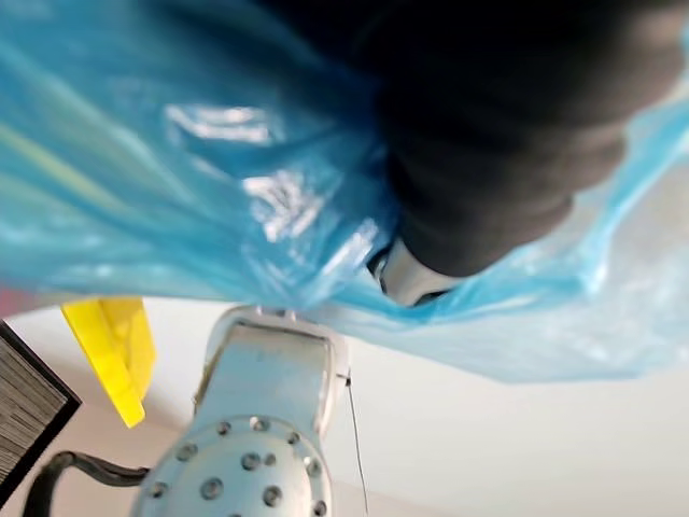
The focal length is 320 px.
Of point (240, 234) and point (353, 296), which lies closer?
point (240, 234)

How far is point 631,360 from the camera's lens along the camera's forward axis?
26.7 cm

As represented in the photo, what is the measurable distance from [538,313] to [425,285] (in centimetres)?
11.2

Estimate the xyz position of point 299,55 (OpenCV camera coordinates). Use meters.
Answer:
(-0.011, -0.042, 0.064)

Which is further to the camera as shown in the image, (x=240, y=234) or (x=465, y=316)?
(x=465, y=316)

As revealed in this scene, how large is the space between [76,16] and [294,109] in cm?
4.2

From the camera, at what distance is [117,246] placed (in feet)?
0.299

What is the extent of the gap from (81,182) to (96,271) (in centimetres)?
3.1

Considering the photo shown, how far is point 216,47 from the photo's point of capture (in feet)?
0.209

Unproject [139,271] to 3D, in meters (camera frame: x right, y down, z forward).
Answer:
(-0.065, 0.001, 0.099)

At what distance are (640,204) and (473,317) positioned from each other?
141 millimetres

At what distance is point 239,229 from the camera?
85mm

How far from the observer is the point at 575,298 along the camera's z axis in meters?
0.170

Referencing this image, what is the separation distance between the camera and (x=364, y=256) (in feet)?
0.296

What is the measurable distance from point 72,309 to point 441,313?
17.4 centimetres

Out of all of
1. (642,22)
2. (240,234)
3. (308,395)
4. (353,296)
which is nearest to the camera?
(642,22)

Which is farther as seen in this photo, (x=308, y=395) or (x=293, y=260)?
(x=308, y=395)

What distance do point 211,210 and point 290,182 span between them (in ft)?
0.070

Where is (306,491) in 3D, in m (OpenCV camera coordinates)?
(-0.020, 0.093, 0.137)

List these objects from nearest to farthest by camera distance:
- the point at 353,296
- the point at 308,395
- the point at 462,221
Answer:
the point at 462,221 → the point at 353,296 → the point at 308,395

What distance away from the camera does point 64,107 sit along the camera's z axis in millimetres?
69

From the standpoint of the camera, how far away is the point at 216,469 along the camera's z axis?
0.134 m

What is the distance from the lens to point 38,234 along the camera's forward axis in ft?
0.282
